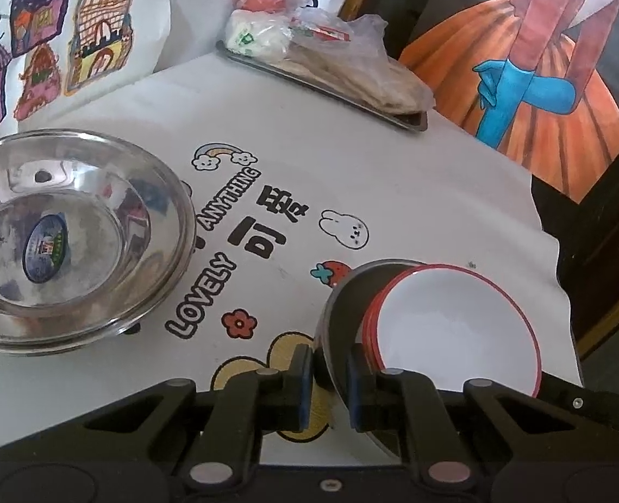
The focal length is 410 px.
Depth estimate for the surface at (42, 126), please. In m, please. Roughly is fine.
0.27 m

Identify whichever of the surface at (249, 12) and the surface at (552, 218) lies farther from the camera.
the surface at (552, 218)

Pick the nearer of the surface at (501, 95) and the surface at (565, 275).
the surface at (501, 95)

